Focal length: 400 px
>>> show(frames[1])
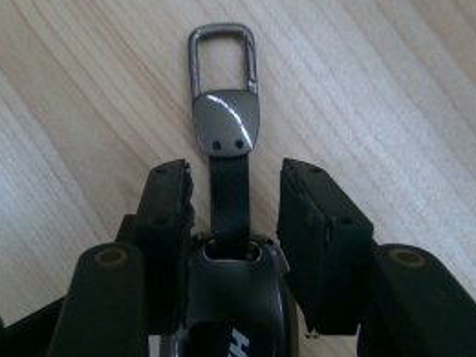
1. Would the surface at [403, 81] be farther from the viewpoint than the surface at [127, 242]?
yes
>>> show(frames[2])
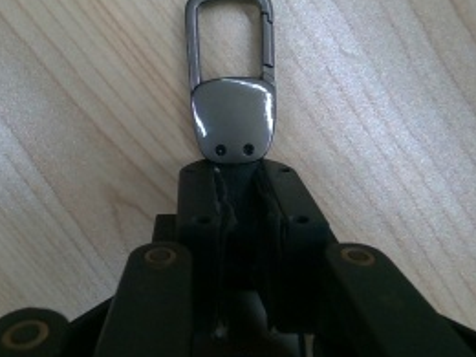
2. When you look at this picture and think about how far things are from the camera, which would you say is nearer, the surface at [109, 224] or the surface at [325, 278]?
the surface at [325, 278]
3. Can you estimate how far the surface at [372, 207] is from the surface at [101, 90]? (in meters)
about 0.081 metres
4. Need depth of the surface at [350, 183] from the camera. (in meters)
about 0.113 metres
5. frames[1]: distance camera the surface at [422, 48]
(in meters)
about 0.132 metres
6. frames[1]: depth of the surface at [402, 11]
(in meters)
about 0.132 metres
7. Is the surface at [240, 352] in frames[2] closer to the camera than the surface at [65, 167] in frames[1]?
yes
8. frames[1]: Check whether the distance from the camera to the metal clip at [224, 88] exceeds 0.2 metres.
no
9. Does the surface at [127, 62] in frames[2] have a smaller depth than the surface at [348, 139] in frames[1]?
yes
